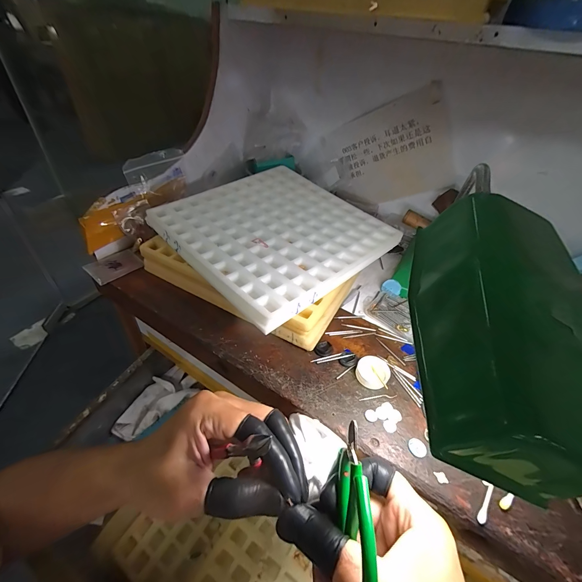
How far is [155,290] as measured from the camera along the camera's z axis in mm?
365

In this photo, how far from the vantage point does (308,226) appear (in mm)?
403

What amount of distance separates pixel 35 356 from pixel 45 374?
10.2 centimetres

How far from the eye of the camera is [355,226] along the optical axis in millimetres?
416

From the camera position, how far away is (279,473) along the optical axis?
18.8 centimetres

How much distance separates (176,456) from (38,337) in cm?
166.2

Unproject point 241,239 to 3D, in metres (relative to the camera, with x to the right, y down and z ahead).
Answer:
(-0.064, -0.066, 0.368)

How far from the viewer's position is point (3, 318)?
1.33 m

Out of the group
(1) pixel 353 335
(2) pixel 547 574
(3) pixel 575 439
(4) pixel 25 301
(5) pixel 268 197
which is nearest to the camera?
(3) pixel 575 439

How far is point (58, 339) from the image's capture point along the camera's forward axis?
55.26 inches

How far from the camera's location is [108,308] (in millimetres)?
1494

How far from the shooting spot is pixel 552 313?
13.2 centimetres

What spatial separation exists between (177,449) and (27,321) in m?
1.68

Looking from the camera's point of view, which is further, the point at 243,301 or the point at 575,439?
the point at 243,301

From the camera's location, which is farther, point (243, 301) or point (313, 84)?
point (313, 84)

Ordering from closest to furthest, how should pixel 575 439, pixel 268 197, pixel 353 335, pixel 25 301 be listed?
pixel 575 439
pixel 353 335
pixel 268 197
pixel 25 301

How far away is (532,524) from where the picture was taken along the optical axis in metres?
0.21

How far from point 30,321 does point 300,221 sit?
1620 millimetres

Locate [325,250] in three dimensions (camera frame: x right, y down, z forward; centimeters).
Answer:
(4.4, -5.3, 37.0)

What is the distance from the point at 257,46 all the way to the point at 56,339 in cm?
158.8

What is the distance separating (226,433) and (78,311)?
5.550 feet

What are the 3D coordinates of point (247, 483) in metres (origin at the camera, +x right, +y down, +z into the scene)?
(-0.028, 0.126, 0.187)

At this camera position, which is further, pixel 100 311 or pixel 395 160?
pixel 100 311
